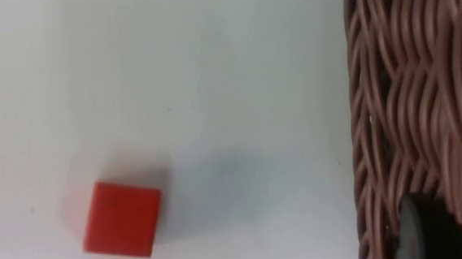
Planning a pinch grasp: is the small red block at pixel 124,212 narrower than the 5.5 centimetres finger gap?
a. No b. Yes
b
